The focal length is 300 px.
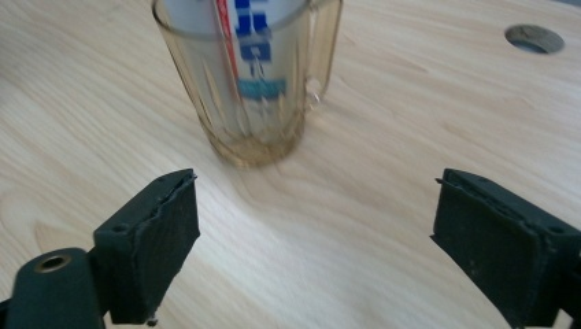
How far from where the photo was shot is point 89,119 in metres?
0.239

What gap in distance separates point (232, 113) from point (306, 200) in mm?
70

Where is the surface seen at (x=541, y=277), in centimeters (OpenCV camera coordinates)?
(5.2, 2.3, 6.1)

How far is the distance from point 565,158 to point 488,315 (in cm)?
12.8

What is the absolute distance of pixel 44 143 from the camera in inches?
8.90

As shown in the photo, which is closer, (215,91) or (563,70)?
(215,91)

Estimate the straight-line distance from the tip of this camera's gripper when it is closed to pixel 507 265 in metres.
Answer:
0.063

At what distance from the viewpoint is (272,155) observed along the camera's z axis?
0.204 m

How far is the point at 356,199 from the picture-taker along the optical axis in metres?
0.188

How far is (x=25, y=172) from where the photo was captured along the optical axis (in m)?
0.211

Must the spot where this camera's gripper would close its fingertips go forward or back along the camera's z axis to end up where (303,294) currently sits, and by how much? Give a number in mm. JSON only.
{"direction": "forward", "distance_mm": 45}

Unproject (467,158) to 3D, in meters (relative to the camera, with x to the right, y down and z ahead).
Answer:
(0.121, -0.004, 0.202)

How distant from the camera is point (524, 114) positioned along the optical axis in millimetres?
224

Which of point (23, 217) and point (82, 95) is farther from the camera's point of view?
point (82, 95)

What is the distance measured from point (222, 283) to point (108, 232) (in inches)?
4.39

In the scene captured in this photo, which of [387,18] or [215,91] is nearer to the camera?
[215,91]

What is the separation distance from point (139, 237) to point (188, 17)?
0.126 metres

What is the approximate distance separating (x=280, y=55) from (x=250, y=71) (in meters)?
0.017

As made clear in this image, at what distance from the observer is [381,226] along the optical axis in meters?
0.176

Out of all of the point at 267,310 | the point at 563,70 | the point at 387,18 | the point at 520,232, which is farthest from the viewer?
the point at 387,18

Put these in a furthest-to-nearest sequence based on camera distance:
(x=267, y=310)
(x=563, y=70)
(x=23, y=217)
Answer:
(x=563, y=70) → (x=23, y=217) → (x=267, y=310)

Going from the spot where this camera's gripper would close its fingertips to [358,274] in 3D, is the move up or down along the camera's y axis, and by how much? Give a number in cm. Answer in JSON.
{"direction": "down", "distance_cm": 5.4}

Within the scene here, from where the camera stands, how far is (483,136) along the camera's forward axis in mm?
212

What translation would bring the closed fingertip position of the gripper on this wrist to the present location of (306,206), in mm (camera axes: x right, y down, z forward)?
(1, 20, 74)

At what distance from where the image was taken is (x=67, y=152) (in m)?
0.219

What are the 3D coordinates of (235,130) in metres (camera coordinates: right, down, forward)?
(-0.034, -0.020, 0.183)

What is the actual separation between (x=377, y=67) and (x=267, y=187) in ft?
0.495
